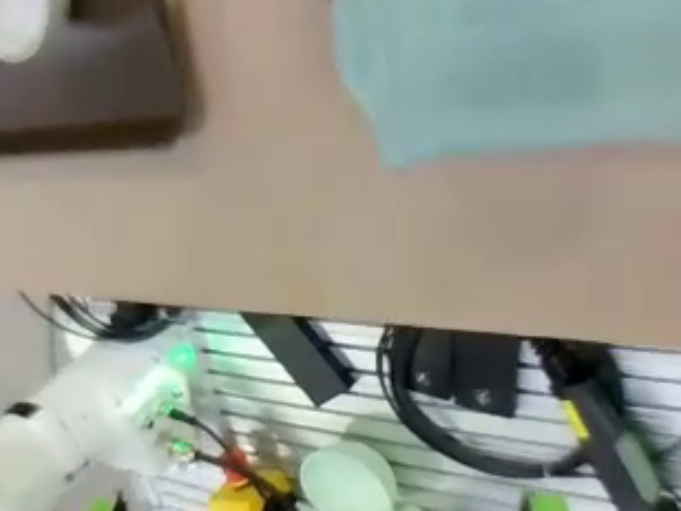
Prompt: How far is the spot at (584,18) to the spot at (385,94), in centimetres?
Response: About 13 cm

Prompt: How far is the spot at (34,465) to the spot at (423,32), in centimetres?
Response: About 63 cm

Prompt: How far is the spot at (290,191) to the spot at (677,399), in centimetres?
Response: About 38 cm

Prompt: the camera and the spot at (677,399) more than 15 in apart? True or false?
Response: True

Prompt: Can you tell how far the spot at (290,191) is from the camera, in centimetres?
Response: About 57 cm

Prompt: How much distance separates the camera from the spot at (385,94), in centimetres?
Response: About 47 cm

